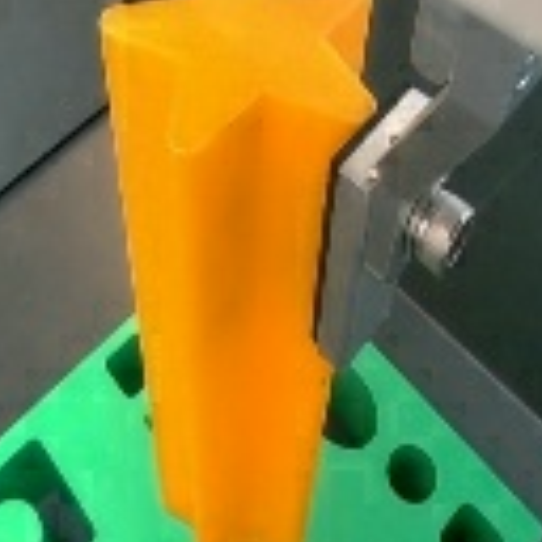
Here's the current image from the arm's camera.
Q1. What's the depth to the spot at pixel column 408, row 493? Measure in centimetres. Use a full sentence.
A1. Relative to the camera, the spot at pixel column 408, row 493 sits at a depth of 38.8 centimeters.

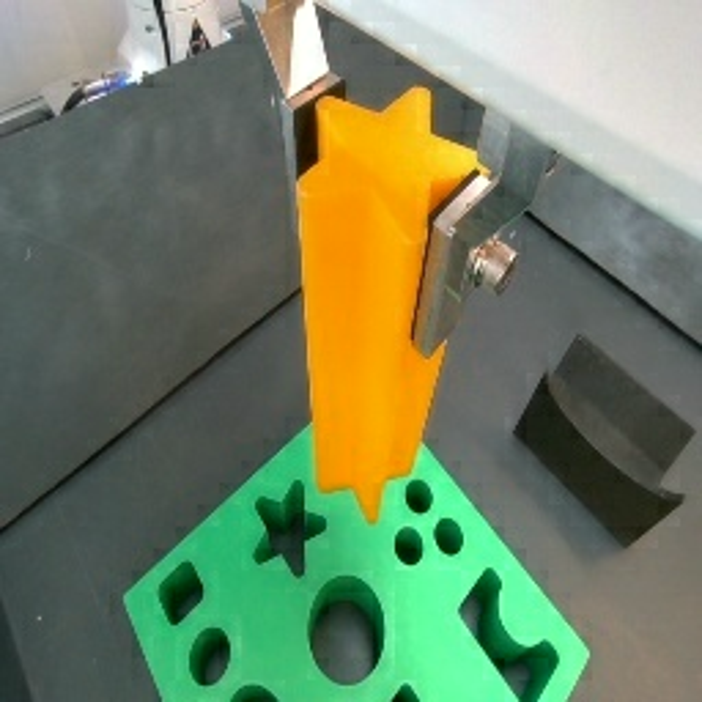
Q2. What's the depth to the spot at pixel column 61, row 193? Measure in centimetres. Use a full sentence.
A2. Relative to the camera, the spot at pixel column 61, row 193 sits at a depth of 36.2 centimeters.

